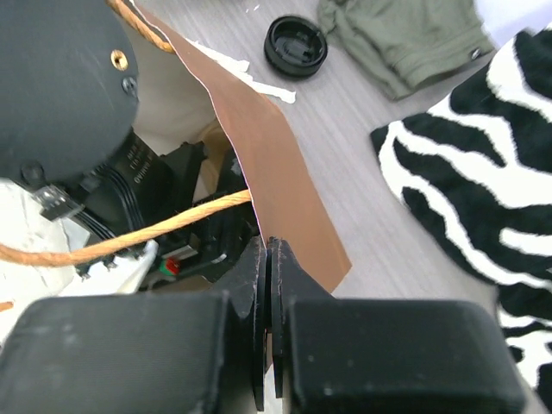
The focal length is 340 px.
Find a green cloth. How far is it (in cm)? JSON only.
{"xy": [407, 42], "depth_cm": 51.5}
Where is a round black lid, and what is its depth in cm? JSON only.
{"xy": [296, 47], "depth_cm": 49.0}
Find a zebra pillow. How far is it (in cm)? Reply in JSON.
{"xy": [467, 163], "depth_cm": 41.4}
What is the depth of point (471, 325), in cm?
3.3
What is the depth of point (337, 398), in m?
0.033
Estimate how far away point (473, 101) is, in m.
0.421
